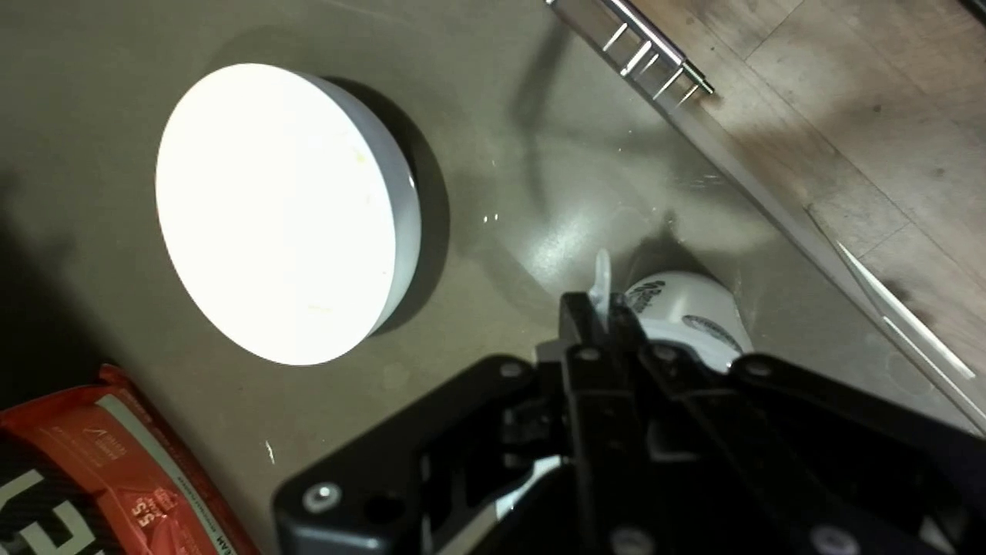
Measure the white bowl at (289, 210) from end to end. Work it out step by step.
Real span ≈ 16.4 cm
Opposite edges: (188, 91), (380, 324)
Span in pixels = √((380 - 188)² + (324 - 91)²) = 302 px
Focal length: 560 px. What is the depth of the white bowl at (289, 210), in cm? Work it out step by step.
Depth = focal length · real span / span in pixels = 560 · 16.4 / 302 = 30.4 cm
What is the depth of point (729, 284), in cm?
29.1
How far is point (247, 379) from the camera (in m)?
0.449
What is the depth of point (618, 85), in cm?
28.7
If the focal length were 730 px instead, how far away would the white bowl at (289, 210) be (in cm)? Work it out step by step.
Depth = focal length · real span / span in pixels = 730 · 16.4 / 302 = 39.6 cm
